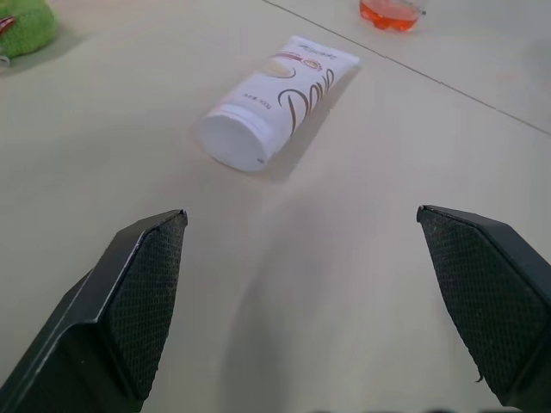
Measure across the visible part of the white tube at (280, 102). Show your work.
Actual size ≈ 3.8 cm
Edge pixels: (250, 76), (301, 121)
Size in the image = √((301 − 250)² + (121 − 76)²) = 68 px
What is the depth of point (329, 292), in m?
0.146
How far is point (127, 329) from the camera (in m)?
0.062
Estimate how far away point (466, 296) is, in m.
0.077
